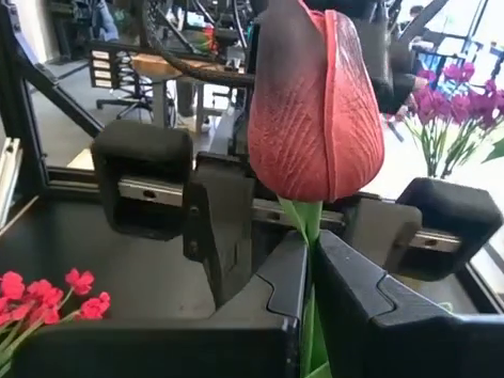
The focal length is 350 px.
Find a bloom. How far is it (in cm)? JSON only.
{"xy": [81, 282], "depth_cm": 42.0}
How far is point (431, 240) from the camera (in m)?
0.160
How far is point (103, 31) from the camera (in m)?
1.628
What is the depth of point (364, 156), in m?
0.099
